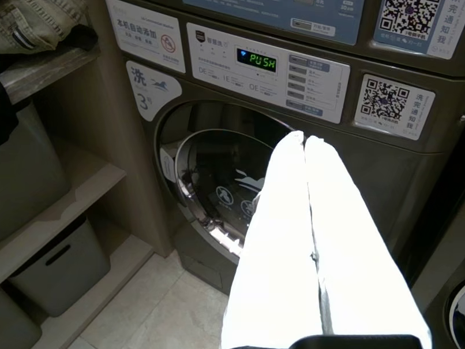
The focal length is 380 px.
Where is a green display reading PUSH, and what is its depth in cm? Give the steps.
Location: (252, 59)
Edges: (236, 54), (276, 66)
Size in the image = √((276 − 236)² + (66 − 54)²) = 42 px
Actual size ≈ 7.0 cm
Depth = focal length × actual size ÷ size in the image = 380 × 7.0 ÷ 42 = 63.3 cm
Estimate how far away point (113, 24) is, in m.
0.730
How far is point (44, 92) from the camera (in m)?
1.085
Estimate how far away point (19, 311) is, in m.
1.090
